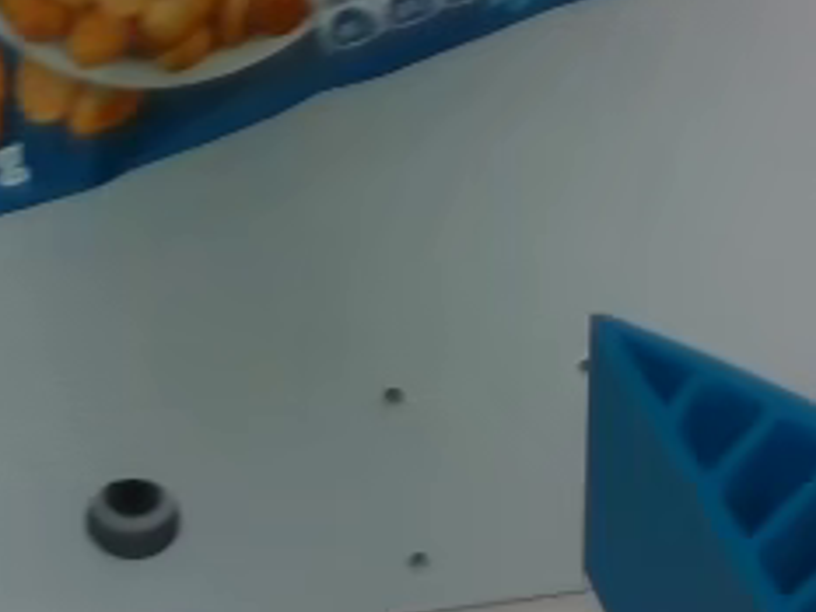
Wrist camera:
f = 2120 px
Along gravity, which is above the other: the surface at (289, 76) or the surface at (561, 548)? The surface at (289, 76)
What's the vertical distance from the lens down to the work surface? 14 in
